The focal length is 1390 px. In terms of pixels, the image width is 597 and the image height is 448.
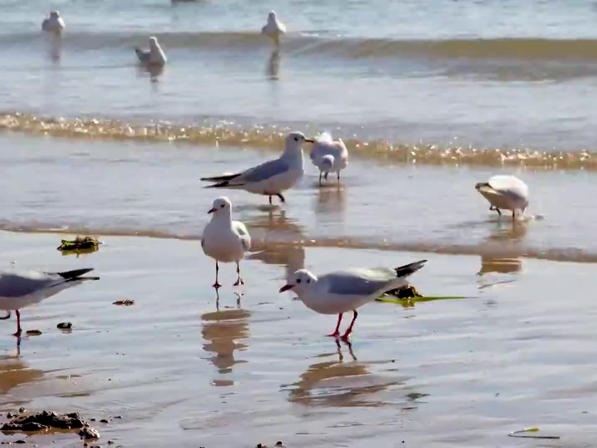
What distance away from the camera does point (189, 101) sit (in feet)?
58.0

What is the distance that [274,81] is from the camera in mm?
19179

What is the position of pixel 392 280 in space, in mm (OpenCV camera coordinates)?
(517, 314, 7685)

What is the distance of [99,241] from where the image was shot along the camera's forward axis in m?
10.1

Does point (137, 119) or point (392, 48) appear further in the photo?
point (392, 48)

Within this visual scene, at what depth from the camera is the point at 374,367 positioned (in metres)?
6.87

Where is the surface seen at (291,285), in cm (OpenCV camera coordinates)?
(-4, 34, 759)

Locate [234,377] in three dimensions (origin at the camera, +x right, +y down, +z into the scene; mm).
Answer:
(-307, 739, 6724)

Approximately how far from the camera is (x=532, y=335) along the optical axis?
23.9 feet

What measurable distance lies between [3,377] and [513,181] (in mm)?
4979

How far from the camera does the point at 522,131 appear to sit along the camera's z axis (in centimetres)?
1466

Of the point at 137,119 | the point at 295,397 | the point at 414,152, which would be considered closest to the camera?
the point at 295,397

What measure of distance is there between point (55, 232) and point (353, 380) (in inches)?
174

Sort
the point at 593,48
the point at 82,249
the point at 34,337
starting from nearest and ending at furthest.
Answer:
the point at 34,337
the point at 82,249
the point at 593,48

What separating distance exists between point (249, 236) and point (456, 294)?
1.60 metres

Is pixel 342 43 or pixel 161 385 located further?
pixel 342 43

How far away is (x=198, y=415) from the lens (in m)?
6.13

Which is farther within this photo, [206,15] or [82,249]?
[206,15]

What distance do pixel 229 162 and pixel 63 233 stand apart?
348 centimetres

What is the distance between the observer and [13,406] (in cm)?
636

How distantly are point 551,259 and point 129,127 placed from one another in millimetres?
7457

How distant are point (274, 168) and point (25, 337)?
434 cm

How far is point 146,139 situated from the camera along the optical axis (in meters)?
15.1
